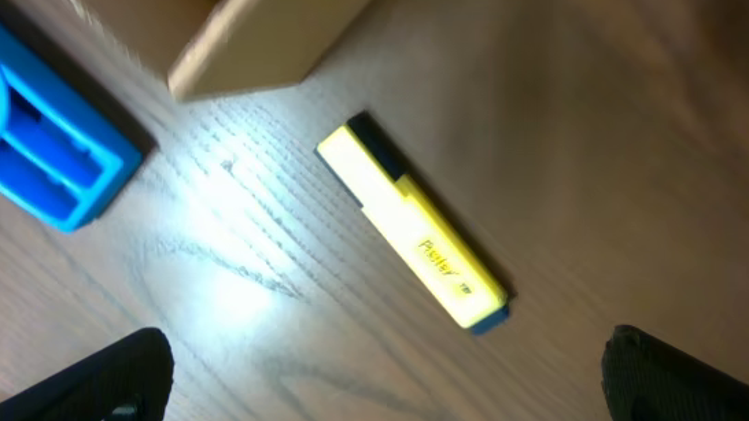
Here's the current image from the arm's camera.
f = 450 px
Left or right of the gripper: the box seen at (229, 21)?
left

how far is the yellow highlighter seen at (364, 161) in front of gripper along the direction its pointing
10.7cm

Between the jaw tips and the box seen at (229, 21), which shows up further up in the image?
the box seen at (229, 21)

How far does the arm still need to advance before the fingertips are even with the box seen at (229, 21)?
2.8cm

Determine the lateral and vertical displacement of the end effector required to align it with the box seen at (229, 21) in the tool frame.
3.2cm left, 6.7cm up

